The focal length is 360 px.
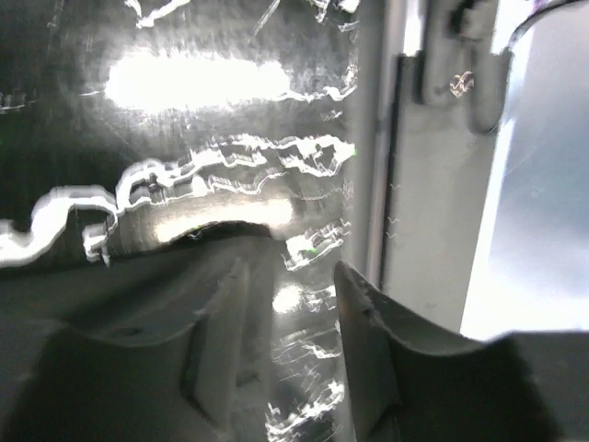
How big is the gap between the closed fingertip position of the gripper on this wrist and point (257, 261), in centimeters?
8.0

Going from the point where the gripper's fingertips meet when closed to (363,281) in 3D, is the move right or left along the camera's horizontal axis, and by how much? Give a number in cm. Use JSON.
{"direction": "right", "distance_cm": 2.4}

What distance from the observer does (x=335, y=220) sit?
0.247 m

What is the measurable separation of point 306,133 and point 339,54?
49mm

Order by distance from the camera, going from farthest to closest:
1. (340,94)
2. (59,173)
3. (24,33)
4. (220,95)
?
(340,94) → (220,95) → (59,173) → (24,33)

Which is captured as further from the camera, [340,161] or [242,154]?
[340,161]

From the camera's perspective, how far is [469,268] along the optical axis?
0.350m

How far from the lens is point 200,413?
84 mm

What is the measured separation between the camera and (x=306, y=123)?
0.212 metres

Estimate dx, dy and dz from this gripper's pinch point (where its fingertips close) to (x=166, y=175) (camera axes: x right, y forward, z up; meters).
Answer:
(-0.064, 0.032, 0.044)

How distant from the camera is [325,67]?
0.677 feet

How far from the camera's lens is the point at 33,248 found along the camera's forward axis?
162 mm

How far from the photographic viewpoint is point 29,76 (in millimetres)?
142

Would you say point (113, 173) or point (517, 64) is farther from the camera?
point (517, 64)

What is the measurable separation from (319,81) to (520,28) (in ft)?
0.624

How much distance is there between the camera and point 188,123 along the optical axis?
0.585 ft

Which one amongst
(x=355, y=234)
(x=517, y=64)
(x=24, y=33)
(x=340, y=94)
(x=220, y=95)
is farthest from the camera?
(x=517, y=64)

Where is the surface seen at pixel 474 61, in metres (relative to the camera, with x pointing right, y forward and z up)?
(0.132, 0.263, 0.121)

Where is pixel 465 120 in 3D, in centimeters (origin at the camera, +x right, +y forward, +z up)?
(13.3, 28.0, 8.2)

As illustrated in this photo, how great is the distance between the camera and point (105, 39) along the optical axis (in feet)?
0.493

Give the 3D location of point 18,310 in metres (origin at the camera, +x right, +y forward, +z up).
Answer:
(-0.128, 0.165, -0.040)

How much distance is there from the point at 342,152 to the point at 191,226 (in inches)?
4.15

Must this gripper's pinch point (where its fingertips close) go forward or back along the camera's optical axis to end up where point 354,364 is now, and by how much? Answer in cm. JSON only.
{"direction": "back", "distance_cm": 3.9}

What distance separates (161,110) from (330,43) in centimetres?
10.3

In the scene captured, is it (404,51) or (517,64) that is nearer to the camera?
(404,51)

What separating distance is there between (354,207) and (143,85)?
0.500 feet

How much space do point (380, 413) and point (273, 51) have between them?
175mm
